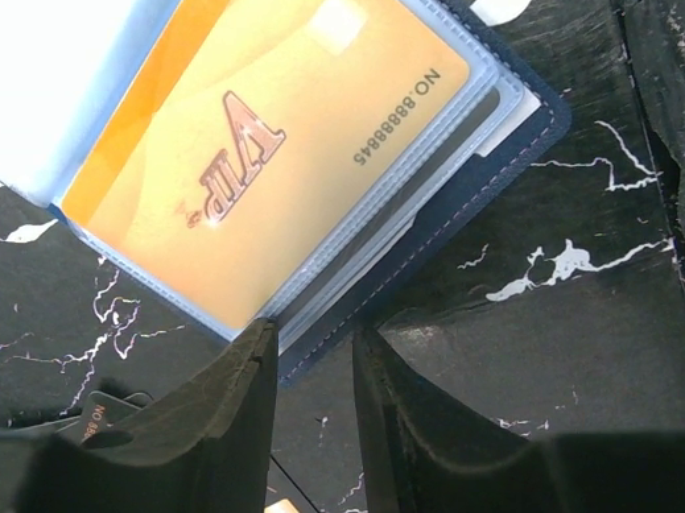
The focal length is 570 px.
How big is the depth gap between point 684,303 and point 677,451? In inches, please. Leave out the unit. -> 4.4
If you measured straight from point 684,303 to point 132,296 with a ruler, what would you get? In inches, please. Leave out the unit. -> 5.7
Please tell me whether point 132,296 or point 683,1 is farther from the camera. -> point 132,296
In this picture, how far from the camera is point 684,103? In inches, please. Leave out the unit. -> 5.3
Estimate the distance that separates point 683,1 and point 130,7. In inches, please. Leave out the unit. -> 4.6
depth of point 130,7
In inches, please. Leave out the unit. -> 4.6
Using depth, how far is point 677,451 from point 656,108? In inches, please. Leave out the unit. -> 4.9
